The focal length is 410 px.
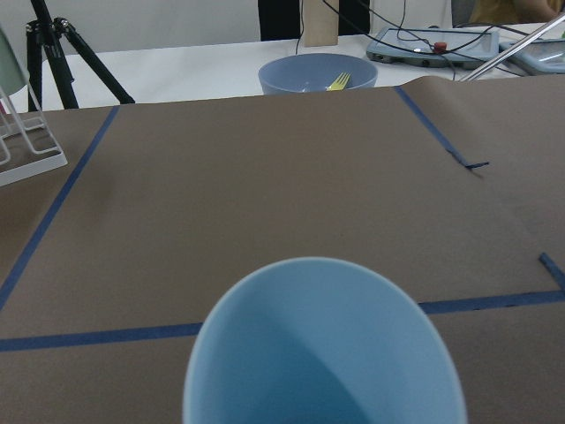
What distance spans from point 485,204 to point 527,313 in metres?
0.12

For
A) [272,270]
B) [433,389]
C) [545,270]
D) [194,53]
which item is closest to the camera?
[433,389]

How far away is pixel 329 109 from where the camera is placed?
531 millimetres

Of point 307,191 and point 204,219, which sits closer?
point 204,219

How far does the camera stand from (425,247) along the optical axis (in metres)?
0.32

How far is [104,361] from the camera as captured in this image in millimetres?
253

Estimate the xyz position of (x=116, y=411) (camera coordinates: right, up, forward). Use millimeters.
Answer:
(-93, -110, 228)

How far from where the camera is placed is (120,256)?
0.33 metres

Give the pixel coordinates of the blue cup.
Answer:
(322, 354)

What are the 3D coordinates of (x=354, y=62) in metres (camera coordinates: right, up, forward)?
(0.126, 0.268, 0.724)

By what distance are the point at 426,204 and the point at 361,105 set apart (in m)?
0.22

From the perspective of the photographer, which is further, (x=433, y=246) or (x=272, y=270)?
(x=433, y=246)

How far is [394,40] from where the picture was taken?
1026mm

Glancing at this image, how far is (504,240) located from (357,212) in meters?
0.12

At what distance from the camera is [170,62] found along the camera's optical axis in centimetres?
104.5

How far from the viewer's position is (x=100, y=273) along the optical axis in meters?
0.31

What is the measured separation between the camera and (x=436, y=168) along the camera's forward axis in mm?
410

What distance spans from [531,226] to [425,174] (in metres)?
0.10
